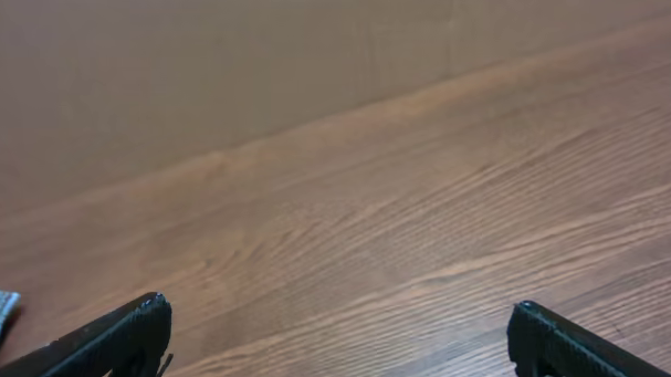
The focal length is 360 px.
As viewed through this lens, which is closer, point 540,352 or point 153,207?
point 540,352

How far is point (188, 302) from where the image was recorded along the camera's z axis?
1.254 feet

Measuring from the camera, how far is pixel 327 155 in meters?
0.543

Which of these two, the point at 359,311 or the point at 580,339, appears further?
the point at 359,311

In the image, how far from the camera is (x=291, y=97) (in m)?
0.605

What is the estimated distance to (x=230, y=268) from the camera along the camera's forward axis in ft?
1.337

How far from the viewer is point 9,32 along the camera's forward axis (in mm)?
459

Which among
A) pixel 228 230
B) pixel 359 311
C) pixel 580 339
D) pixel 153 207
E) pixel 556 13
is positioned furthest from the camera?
pixel 556 13

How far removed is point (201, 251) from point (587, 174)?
468mm

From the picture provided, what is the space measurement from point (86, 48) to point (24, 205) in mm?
289

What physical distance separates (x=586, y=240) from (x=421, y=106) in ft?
1.098

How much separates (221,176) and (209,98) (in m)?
0.126

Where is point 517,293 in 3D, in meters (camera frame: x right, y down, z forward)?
(0.164, 0.095, 0.318)

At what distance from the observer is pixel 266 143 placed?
60.4 centimetres

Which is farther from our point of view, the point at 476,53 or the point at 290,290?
the point at 476,53

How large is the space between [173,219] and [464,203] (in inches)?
15.07

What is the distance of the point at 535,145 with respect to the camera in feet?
1.540

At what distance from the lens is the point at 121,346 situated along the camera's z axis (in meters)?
0.076

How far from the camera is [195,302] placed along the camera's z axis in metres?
0.380

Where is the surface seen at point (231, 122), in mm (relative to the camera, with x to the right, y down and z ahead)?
(-173, -111, 601)

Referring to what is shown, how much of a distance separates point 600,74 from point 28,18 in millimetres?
834

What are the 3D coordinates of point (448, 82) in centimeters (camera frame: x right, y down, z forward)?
(20.6, -19.4, 65.0)

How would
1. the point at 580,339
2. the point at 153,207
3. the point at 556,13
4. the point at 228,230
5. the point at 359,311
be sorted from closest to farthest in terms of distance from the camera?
the point at 580,339, the point at 359,311, the point at 228,230, the point at 153,207, the point at 556,13
